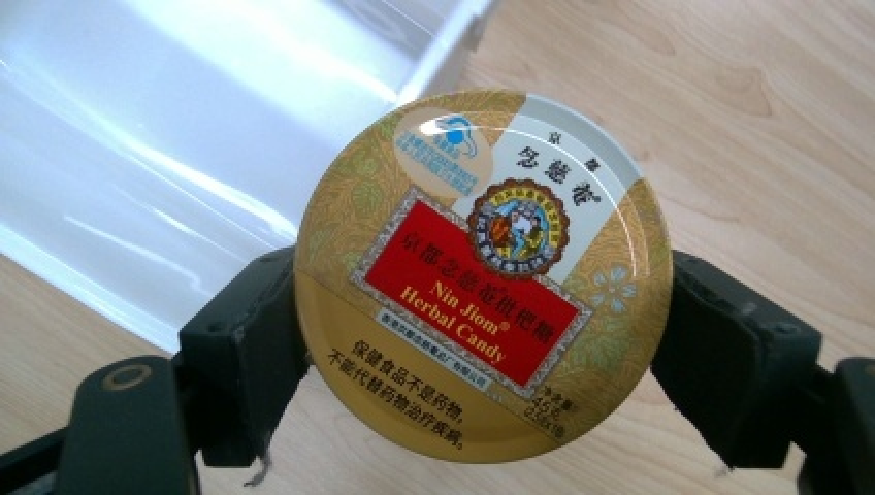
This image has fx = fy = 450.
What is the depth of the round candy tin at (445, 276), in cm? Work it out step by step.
Physical size ≈ 6.6 cm
Edges: (296, 276), (671, 276)
Size in the image = 671 - 296 = 375 px
Distance from the camera = focal length * physical size / size in the image = 450 * 6.6 / 375 = 7.9 cm
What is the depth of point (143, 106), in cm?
24.2
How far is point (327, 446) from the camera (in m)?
0.25
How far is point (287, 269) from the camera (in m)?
0.09
